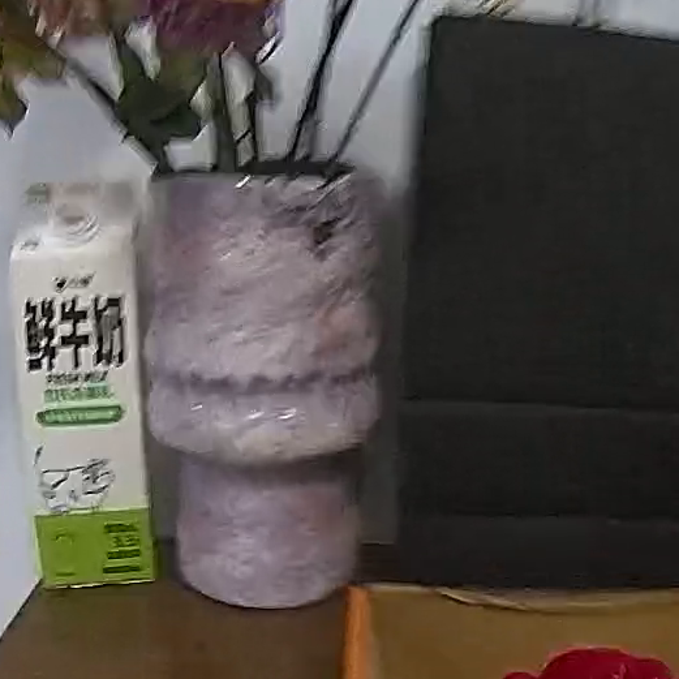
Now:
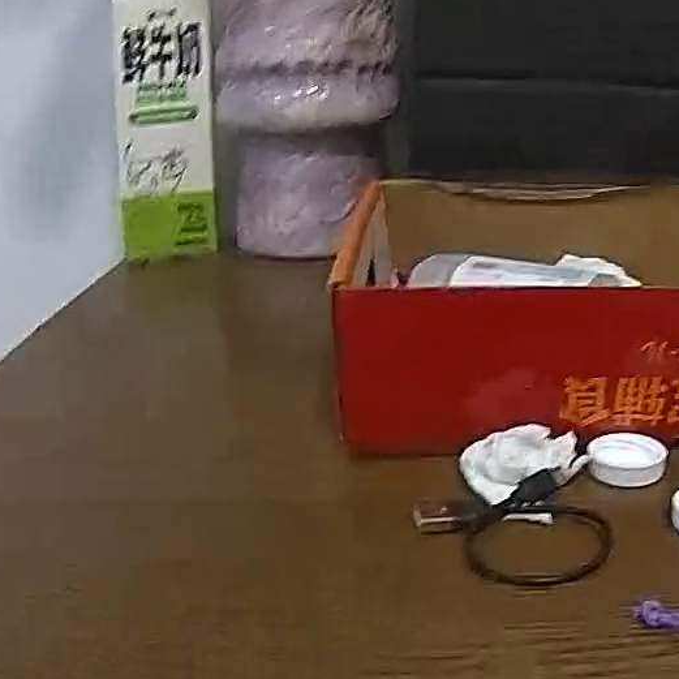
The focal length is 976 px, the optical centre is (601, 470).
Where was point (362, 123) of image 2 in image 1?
[335, 450]
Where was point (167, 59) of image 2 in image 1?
[83, 342]
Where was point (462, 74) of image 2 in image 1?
[464, 397]
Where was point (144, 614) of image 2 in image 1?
out of view
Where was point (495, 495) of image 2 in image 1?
out of view
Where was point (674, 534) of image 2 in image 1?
out of view
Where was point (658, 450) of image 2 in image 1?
out of view
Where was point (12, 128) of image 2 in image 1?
out of view
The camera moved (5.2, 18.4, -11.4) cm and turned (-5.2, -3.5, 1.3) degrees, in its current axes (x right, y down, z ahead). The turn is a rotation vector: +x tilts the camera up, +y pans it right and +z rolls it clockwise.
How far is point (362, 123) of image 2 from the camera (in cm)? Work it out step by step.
In image 1: (335, 450)
Lens distortion: too large to triangulate
Estimated depth ≈ 62.1 cm
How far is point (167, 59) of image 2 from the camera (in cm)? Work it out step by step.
In image 1: (83, 342)
Lens distortion: too large to triangulate
Estimated depth ≈ 59.3 cm
